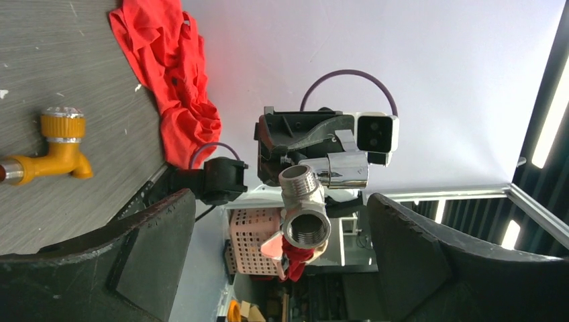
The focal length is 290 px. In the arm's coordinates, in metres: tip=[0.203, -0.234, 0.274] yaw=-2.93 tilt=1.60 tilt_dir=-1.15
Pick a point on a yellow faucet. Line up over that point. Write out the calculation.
Yellow faucet: at (64, 161)
Spot straight below the gripper: left of the image
Error right in the image ≈ 0.049 m
Error up in the image ≈ 0.134 m
Image right, in the arm's axes = (cos(yaw), sin(yaw)) = (cos(-2.93), sin(-2.93)) = (-0.978, -0.210)
Image up, in the arm's axes = (-sin(yaw), cos(yaw)) = (0.210, -0.978)
Move = error right × image right + error up × image up = 0.049 × (-0.978, -0.210) + 0.134 × (0.210, -0.978) = (-0.020, -0.141) m
Target = tip + move = (0.203, -0.234) + (-0.020, -0.141) = (0.183, -0.375) m
Distance to move = √((-0.020)² + (-0.141)²) = 0.142 m
Lined up already (within 0.02 m)? 0.142 ≥ 0.02, so no
